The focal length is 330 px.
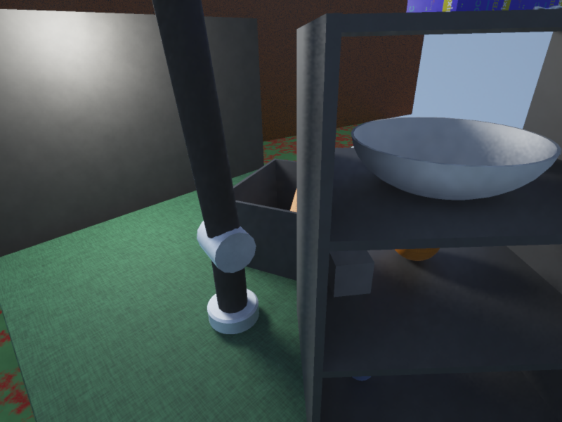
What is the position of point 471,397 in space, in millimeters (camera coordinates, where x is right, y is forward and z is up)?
(278, 480, -273)

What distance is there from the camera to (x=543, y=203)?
1.057ft

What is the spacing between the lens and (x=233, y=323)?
58.9 cm

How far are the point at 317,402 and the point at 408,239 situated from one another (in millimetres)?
222

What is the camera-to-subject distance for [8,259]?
835 millimetres

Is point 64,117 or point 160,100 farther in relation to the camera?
point 160,100

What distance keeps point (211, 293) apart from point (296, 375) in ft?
0.861

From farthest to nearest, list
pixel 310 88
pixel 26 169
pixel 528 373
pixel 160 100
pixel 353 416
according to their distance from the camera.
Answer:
pixel 160 100 > pixel 26 169 > pixel 528 373 > pixel 353 416 > pixel 310 88

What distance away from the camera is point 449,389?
492 millimetres

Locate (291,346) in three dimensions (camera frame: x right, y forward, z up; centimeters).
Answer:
(1.8, 57.9, -23.9)

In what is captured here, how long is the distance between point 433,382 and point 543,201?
0.325 metres

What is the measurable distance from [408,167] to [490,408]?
0.409 metres

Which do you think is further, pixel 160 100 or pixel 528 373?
pixel 160 100

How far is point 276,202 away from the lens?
102.9 cm

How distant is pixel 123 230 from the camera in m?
0.956

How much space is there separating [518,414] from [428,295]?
0.216 metres

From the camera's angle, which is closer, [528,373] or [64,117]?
[528,373]

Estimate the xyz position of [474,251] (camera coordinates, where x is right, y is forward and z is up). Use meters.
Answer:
(0.313, 0.530, -0.065)

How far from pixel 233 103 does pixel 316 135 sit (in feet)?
3.552

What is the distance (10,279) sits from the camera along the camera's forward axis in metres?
0.764

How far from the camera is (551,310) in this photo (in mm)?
412

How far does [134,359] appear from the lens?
0.563 m

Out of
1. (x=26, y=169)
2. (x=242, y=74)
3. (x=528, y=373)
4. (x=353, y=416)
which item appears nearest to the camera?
(x=353, y=416)
